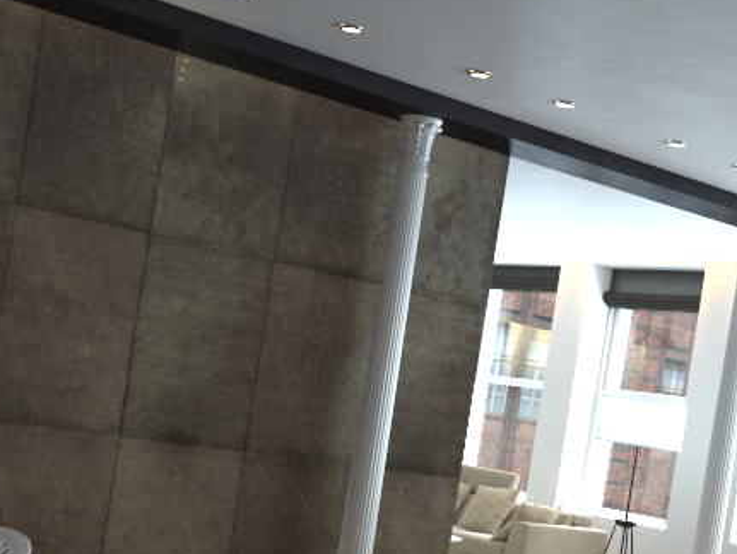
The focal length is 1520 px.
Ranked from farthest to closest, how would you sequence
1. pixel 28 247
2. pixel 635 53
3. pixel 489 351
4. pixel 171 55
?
pixel 489 351 → pixel 171 55 → pixel 28 247 → pixel 635 53

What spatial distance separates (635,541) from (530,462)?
153 cm

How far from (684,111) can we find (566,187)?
2.75 meters

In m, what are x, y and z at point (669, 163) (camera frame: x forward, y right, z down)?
(8.95, 1.75, -0.65)

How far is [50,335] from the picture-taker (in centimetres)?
716

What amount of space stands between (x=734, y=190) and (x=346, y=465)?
3102mm

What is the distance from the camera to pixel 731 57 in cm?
648

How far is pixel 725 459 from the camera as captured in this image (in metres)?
9.85

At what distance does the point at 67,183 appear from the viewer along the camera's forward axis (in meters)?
7.21

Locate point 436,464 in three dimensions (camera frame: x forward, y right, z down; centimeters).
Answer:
(869, 39, 108)

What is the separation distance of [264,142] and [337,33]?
3.23 feet

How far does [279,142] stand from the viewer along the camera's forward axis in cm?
796

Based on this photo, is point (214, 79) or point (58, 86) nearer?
point (58, 86)

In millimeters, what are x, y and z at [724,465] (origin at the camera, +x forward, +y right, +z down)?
(9850, 2323, 1234)

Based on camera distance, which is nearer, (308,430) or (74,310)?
(74,310)

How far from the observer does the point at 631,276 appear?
14.3m

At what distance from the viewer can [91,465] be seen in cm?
731

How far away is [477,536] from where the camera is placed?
42.2 ft

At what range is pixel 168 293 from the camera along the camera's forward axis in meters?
7.56

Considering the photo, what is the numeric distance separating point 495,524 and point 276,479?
18.3ft

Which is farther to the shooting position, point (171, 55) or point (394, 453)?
point (394, 453)

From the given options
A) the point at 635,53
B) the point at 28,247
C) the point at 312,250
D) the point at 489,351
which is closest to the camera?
the point at 635,53

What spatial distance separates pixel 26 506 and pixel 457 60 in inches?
115
